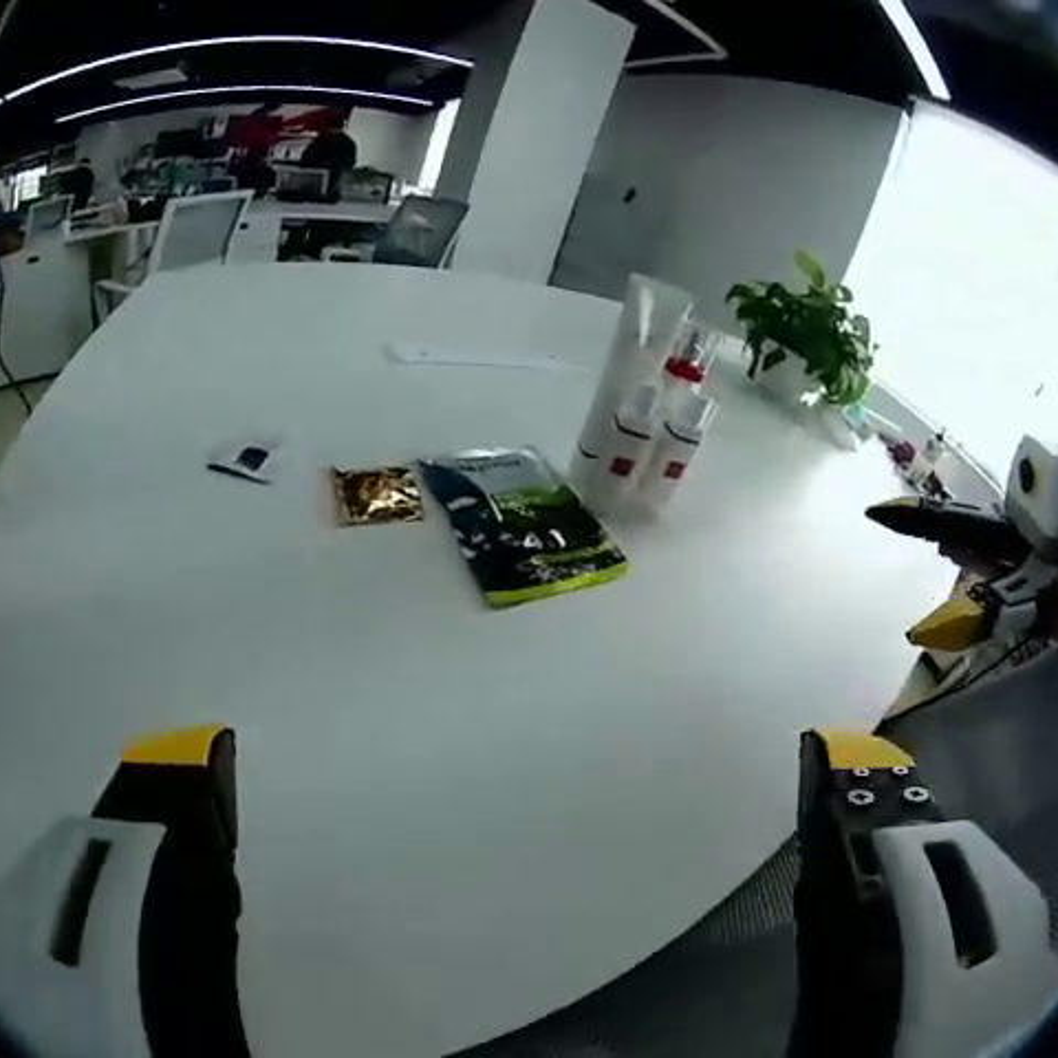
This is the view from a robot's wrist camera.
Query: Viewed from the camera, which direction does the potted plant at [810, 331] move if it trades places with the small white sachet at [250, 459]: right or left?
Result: left
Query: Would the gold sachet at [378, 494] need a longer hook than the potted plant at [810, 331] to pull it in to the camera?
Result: no
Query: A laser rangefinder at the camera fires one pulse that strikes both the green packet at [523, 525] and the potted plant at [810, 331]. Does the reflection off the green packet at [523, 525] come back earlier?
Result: yes
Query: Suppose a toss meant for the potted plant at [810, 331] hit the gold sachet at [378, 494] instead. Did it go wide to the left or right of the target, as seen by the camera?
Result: left
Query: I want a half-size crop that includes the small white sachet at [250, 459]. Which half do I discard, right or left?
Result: right
